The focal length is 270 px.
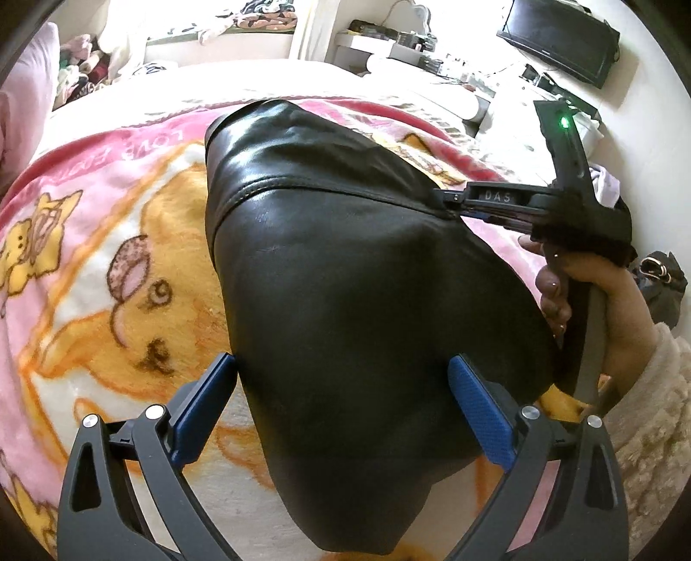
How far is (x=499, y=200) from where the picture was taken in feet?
0.452

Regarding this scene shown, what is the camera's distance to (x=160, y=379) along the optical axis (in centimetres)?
13.5

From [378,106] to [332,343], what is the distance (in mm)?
599

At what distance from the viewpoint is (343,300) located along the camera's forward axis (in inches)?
4.19

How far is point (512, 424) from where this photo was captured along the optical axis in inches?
2.37

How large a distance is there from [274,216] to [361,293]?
5.3cm

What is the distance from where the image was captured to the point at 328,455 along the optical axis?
0.086 meters

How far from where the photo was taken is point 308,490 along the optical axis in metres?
0.081

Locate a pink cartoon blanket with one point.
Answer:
(108, 258)

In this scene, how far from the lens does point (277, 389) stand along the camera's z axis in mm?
94

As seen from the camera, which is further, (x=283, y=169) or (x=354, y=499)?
(x=283, y=169)

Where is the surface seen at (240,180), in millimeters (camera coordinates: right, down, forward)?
(-56, -56, 129)

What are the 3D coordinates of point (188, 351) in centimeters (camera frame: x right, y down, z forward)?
(-10.5, 4.6, 15.3)

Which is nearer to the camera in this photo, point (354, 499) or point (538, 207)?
point (354, 499)

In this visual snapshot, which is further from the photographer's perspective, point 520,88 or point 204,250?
point 520,88

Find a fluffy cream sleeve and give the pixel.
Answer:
(651, 414)

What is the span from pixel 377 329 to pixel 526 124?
145.9cm

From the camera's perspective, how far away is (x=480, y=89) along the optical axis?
108.6cm

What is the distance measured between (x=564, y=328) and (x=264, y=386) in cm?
19.2
